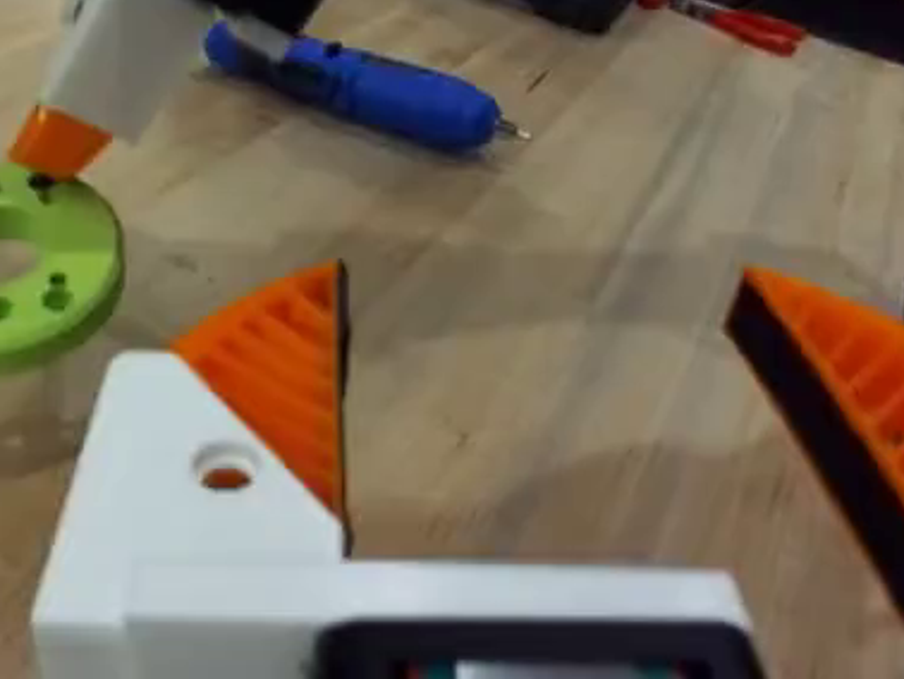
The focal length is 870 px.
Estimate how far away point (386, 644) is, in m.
0.103
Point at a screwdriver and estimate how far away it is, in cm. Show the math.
Location: (419, 104)
Edge pixels: (355, 123), (377, 55)
Apparent size = √((377 − 355)² + (123 − 55)²) = 71 px
Real size ≈ 4.6 cm
Distance from the camera = focal length × real size ÷ apparent size = 870 × 4.6 ÷ 71 = 56.4 cm
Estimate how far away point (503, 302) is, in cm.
45.7
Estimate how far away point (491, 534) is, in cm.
34.0
